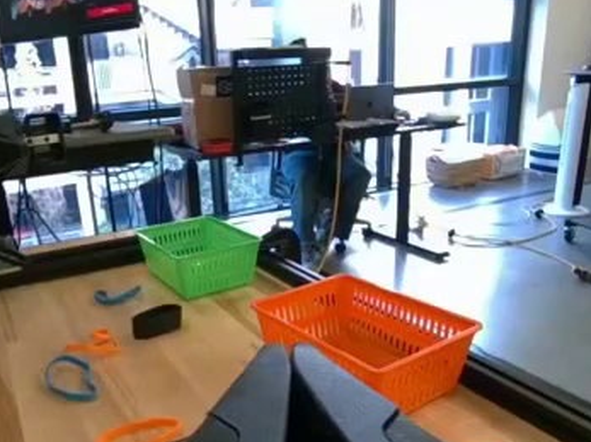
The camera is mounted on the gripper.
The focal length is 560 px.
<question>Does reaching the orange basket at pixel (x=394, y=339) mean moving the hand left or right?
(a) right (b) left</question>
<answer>(a) right</answer>
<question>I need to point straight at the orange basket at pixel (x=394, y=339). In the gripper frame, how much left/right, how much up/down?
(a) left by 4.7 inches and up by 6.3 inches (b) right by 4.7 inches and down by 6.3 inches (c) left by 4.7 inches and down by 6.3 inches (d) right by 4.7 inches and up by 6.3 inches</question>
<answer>(b) right by 4.7 inches and down by 6.3 inches</answer>
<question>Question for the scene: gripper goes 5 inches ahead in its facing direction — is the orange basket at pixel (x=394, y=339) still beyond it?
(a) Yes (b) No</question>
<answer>(a) Yes</answer>
